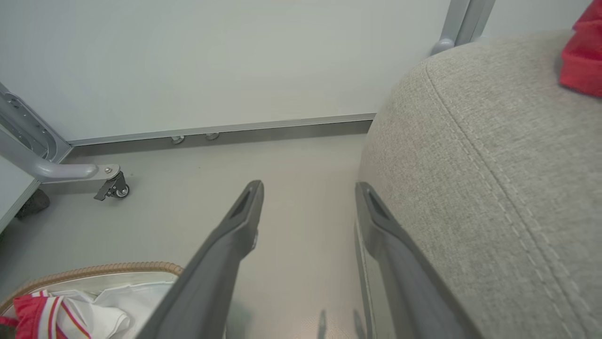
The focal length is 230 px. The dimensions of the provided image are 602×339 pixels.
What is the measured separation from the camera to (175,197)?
0.550 meters

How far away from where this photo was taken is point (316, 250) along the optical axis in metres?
0.432

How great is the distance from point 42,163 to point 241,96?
1.620 ft

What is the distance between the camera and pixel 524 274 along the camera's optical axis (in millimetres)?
93

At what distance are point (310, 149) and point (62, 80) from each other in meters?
0.585

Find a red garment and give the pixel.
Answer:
[582, 52]

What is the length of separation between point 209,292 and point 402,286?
53 mm

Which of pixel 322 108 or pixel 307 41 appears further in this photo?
pixel 322 108

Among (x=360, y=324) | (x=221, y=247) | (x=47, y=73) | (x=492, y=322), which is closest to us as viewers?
(x=221, y=247)

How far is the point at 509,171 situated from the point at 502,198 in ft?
0.053

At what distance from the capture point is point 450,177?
0.136 metres

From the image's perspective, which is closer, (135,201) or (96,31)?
(96,31)

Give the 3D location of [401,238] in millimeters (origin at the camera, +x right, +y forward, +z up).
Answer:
(33, 75, -23)

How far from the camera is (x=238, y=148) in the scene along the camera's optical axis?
2.100 ft

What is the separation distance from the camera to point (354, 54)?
453 millimetres

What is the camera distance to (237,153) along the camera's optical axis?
24.71 inches

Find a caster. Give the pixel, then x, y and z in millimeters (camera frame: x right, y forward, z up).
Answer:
(110, 186), at (-445, 528, -40)

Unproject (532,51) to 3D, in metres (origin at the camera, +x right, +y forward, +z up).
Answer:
(0.165, 0.156, 0.084)

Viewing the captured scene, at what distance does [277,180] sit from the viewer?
0.550 metres
